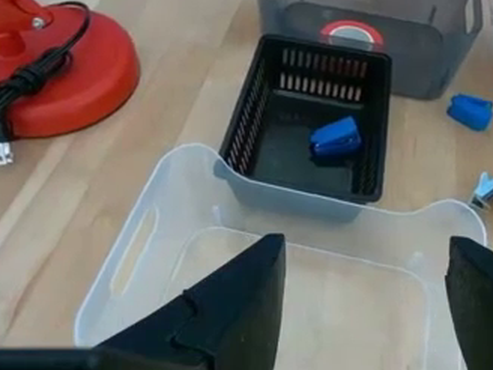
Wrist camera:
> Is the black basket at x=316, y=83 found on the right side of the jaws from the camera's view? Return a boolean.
False
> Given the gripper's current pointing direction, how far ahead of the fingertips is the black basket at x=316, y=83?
34 centimeters
